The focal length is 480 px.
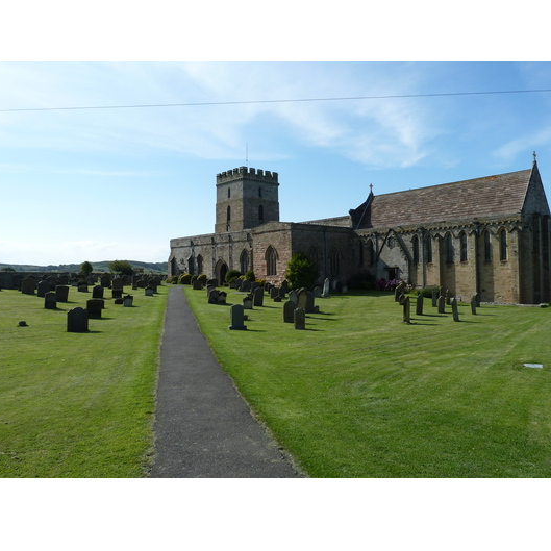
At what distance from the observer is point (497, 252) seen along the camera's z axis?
31.1 meters

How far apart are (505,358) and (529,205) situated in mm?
22447

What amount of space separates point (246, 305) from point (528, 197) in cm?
1993

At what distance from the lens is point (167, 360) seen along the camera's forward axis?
11519 millimetres

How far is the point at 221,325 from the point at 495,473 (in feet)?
43.6

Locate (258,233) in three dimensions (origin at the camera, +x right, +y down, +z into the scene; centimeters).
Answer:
(-144, -360, 4182)

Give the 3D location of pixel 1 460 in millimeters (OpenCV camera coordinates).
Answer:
(-3261, 2207, 5828)

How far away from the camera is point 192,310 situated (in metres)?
23.3

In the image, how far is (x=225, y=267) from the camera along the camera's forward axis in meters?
49.6

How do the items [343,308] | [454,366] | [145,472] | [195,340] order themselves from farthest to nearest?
[343,308] > [195,340] > [454,366] > [145,472]

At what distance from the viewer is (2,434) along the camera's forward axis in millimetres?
6700

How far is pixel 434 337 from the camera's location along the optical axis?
15.7 meters

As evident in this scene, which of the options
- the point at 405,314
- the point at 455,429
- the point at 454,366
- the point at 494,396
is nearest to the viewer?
the point at 455,429

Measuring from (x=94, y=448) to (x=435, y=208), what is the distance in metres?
34.2

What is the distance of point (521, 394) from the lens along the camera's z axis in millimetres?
8780

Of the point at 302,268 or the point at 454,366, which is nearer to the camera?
the point at 454,366

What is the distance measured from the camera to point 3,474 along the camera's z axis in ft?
17.9

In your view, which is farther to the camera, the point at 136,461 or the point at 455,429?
the point at 455,429

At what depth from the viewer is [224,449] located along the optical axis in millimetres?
6099

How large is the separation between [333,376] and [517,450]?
14.5ft

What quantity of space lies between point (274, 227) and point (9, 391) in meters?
31.9

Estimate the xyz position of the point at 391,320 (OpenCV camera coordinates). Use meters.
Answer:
(5.01, 1.94, 20.96)

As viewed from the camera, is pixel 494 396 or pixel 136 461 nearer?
pixel 136 461
